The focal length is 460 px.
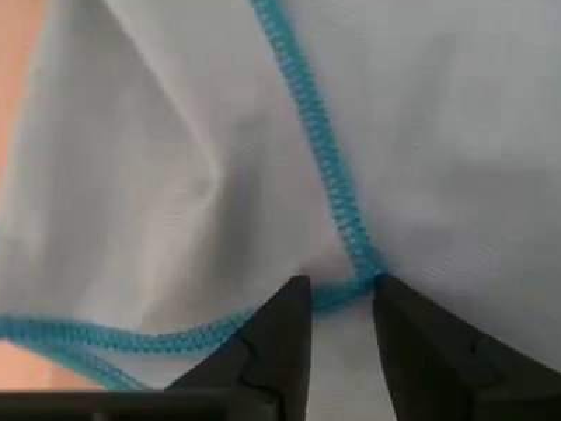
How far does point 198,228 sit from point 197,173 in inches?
0.54

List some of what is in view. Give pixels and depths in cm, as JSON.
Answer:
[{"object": "blue towel", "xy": [327, 174], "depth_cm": 10.8}]

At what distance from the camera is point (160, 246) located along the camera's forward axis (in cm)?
11.4

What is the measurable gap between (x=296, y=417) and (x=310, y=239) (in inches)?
1.73

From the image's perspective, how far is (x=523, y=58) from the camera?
102 mm

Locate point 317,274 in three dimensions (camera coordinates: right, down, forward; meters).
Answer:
(0.009, 0.015, 0.109)

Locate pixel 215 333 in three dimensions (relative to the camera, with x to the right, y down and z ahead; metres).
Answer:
(-0.016, 0.030, 0.112)

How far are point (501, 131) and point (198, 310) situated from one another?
0.083m

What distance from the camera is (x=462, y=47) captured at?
0.341ft

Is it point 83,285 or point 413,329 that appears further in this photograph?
point 83,285

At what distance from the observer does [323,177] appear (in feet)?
0.356

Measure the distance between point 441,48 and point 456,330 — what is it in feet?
0.216

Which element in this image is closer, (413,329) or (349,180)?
(413,329)

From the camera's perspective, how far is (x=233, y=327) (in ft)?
0.366

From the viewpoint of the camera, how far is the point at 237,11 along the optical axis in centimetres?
11.1

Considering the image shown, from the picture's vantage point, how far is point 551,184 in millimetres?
101

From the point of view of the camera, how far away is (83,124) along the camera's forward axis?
0.387ft
